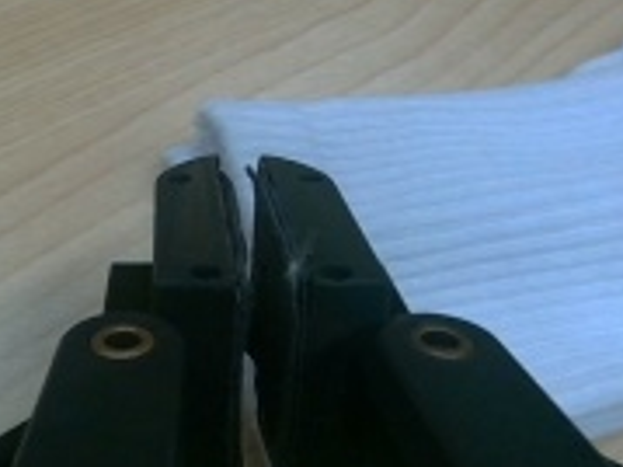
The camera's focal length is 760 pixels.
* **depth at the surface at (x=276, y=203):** 0.093 meters
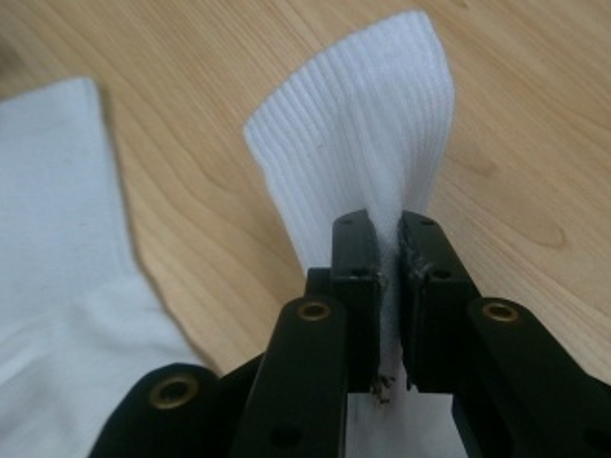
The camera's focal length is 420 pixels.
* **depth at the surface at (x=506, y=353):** 0.058 meters
